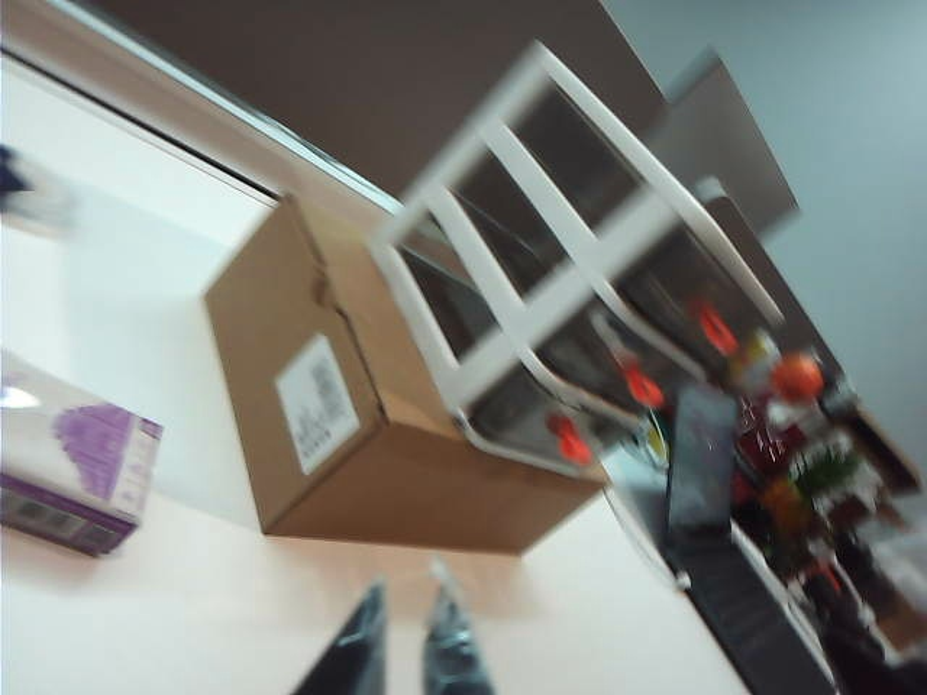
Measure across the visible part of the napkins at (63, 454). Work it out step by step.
Physical span ≈ 5.4 cm
Endpoints: (35, 536), (86, 391)
Apparent span = sqrt((86 - 35)^2 + (536 - 391)^2) = 154 px
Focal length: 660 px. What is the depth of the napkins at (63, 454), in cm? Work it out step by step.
Distance from the camera = focal length * physical span / apparent span = 660 * 5.4 / 154 = 23.1 cm
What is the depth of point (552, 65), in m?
0.375
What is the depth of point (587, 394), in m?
0.364
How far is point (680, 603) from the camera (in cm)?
67.7
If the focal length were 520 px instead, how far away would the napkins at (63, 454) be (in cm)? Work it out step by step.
Distance from the camera = focal length * physical span / apparent span = 520 * 5.4 / 154 = 18.2 cm
